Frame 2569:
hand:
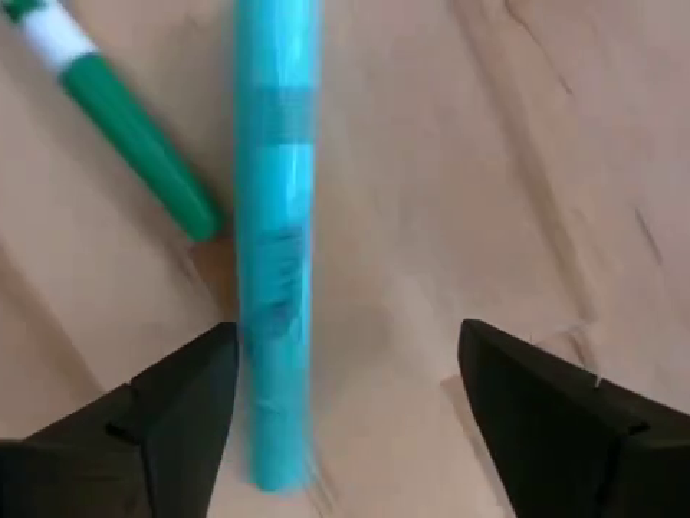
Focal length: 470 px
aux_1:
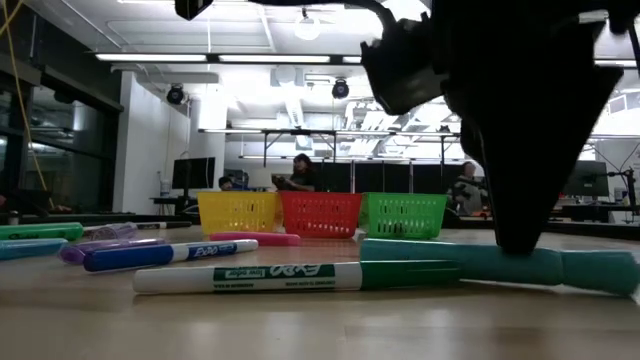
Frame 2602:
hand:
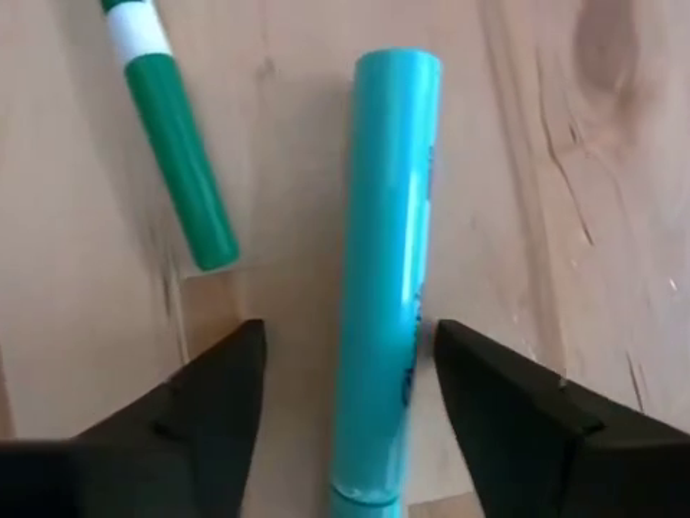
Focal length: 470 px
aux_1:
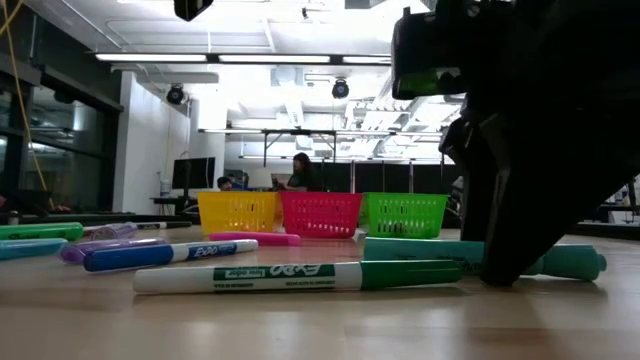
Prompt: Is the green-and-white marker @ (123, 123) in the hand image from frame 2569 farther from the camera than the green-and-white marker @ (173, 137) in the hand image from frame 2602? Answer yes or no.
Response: yes

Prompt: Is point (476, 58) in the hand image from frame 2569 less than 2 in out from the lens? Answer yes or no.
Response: no

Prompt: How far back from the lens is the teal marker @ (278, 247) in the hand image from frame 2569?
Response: 4.0 in

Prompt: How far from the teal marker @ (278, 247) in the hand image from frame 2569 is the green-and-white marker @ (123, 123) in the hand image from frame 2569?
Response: 1.8 in

